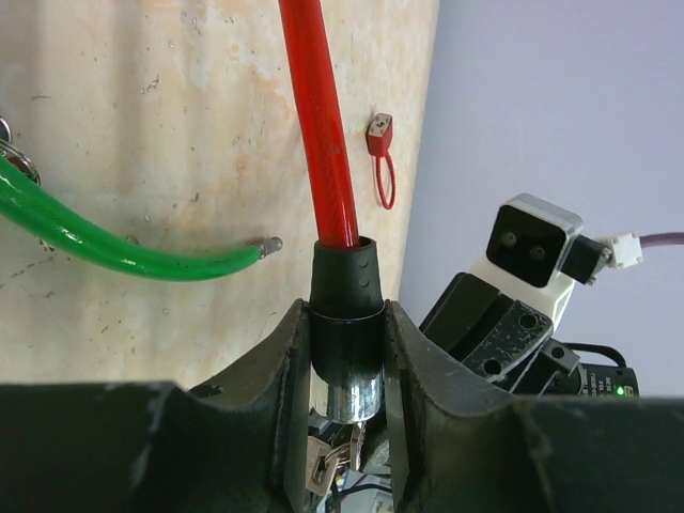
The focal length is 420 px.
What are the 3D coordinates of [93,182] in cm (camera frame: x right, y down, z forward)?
(-9.1, -2.7, 14.8)

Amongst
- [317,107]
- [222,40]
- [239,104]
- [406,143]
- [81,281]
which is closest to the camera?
[317,107]

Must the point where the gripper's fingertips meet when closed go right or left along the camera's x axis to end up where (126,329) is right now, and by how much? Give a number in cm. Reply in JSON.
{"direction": "left", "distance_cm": 9.3}

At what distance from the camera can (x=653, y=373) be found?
0.655 metres

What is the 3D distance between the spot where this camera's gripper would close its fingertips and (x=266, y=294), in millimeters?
145

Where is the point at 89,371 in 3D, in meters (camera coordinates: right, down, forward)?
(-0.099, 0.044, 0.159)

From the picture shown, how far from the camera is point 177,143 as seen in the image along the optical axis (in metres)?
0.185

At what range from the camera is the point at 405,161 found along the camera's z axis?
628mm

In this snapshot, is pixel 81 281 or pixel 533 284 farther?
pixel 533 284

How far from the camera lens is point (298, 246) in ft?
1.052

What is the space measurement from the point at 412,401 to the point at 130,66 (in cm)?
15.7

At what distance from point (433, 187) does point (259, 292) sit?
542 millimetres

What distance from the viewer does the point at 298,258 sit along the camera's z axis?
1.062 ft

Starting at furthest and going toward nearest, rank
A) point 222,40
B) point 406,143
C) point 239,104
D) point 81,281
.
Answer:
point 406,143 > point 239,104 > point 222,40 > point 81,281

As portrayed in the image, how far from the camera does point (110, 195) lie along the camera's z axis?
6.14 inches

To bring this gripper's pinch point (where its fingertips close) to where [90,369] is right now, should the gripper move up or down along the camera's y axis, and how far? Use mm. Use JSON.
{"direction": "down", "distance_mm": 24}

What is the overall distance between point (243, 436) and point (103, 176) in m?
0.138

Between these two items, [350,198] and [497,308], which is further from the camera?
[497,308]

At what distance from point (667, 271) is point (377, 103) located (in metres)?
0.537

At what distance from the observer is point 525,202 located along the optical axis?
0.237 meters

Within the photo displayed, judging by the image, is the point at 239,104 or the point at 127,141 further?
the point at 239,104

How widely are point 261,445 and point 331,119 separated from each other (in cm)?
9.0

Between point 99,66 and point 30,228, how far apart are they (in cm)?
6.2

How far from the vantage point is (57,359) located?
0.146 m

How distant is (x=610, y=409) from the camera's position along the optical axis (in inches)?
1.30

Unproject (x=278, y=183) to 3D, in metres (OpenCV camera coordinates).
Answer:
(-0.045, -0.049, 0.274)

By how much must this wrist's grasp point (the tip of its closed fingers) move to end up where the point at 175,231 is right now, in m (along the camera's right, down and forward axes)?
(-0.080, -0.031, 0.042)
